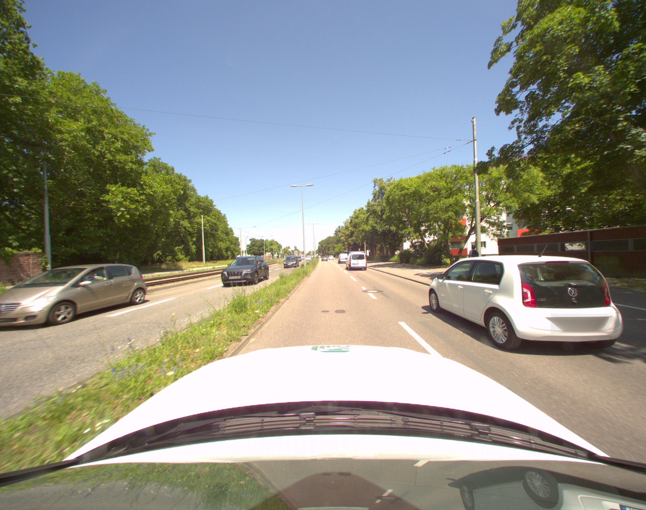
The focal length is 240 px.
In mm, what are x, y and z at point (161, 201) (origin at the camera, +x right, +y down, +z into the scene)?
(-18840, -5870, 27371)

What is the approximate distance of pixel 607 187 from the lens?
10.0 meters

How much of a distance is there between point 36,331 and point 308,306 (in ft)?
21.0

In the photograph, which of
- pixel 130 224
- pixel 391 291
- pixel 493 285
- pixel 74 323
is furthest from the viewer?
pixel 130 224

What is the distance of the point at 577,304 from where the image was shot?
3010 millimetres

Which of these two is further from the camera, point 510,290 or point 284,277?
point 284,277

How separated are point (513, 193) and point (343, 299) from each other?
17.3 metres

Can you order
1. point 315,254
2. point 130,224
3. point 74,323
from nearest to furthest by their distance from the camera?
point 74,323 < point 130,224 < point 315,254

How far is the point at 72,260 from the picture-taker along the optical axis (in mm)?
32255

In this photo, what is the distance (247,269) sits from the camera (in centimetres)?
1388

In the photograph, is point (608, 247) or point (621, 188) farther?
point (608, 247)

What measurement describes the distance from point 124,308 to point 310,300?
627cm

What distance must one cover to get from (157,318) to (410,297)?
7.52 m

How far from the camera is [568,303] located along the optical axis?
310cm

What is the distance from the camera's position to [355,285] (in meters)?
12.2

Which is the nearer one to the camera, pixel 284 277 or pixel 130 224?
pixel 284 277

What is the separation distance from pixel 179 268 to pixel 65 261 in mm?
12455

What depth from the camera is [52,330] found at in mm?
5666

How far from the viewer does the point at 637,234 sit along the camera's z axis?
10077 mm

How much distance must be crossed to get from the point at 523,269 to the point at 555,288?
1.69ft

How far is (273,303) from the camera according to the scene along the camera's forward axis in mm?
7056

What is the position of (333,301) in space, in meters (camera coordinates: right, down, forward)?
(0.19, 1.55, 7.87)

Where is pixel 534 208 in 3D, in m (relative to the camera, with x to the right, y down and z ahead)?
(22.13, -4.74, 25.84)
